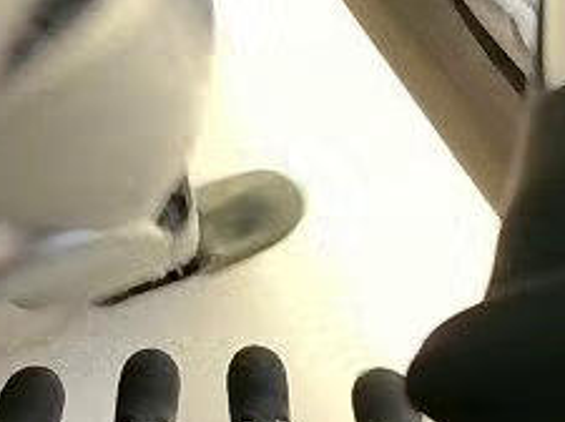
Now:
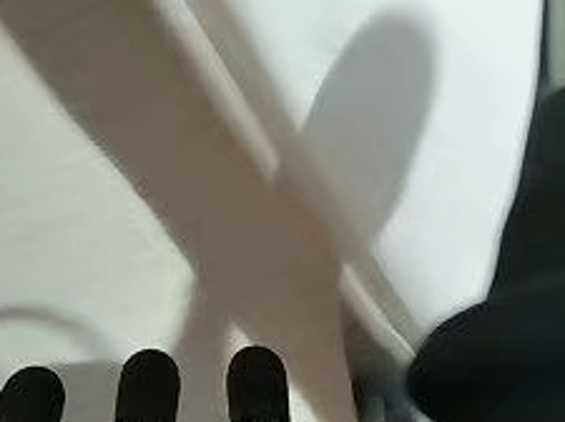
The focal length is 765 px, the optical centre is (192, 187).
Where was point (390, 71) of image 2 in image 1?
out of view
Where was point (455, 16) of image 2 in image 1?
out of view
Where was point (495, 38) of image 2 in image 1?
out of view
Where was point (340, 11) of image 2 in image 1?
out of view
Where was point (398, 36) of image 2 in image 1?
out of view
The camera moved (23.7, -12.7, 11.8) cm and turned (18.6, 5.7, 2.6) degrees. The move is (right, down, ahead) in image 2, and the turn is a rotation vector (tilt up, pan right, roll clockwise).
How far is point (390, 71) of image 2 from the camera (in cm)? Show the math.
Same point in image 1: out of view, so can't triangulate
Estimated depth ≈ 18.3 cm
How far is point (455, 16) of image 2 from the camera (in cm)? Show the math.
Same point in image 1: out of view, so can't triangulate
Estimated depth ≈ 18.3 cm
